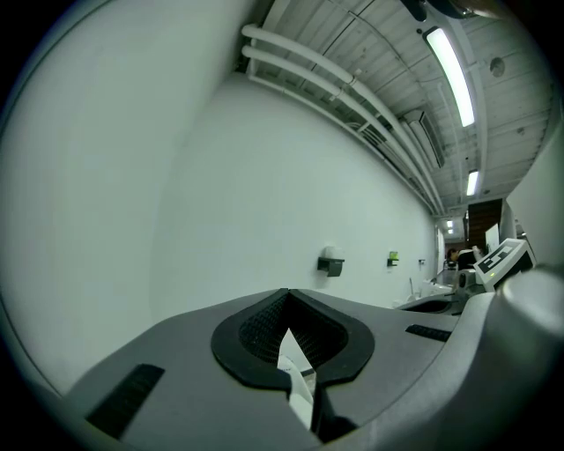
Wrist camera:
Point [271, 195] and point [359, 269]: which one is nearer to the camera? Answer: point [271, 195]
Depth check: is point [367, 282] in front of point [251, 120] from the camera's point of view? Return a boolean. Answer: false
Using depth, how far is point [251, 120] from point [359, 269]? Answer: 159.3 cm
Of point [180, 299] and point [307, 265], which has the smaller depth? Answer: point [180, 299]
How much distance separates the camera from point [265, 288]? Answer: 76.5 cm
